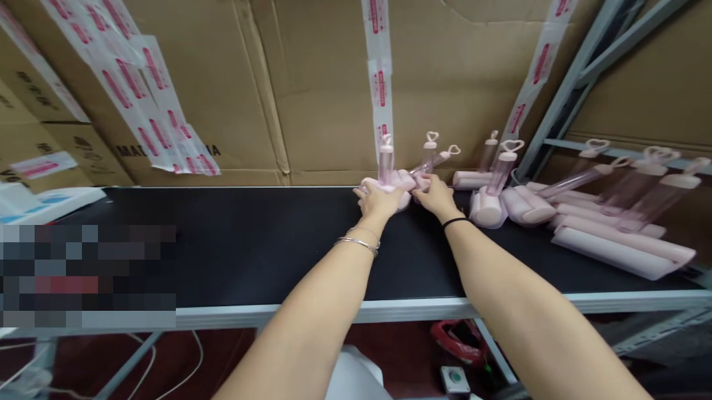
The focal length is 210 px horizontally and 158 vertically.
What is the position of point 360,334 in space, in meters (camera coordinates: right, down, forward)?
(0.022, 0.763, 0.940)

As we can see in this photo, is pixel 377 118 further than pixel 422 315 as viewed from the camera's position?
Yes

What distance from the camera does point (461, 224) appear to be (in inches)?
12.05

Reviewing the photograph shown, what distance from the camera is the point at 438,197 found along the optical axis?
0.37m

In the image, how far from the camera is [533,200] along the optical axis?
375 mm

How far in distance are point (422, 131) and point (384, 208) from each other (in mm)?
291

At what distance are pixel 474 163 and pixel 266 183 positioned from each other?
0.55m

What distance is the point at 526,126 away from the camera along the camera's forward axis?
1.582 ft

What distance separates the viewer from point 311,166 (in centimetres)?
55.7

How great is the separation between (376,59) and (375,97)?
8.1 cm

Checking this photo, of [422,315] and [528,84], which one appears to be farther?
[528,84]

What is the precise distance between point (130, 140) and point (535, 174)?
3.266ft

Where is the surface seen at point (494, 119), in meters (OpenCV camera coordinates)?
(0.320, -0.245, 0.468)

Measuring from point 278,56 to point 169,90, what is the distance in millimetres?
237

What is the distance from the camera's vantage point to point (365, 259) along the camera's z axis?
0.818ft

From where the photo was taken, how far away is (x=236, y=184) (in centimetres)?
56.6

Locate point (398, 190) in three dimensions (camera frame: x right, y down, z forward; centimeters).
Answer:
(7.9, -2.3, 38.5)

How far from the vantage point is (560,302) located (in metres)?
0.19

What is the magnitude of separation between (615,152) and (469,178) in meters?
0.24

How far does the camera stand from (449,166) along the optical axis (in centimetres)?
55.4
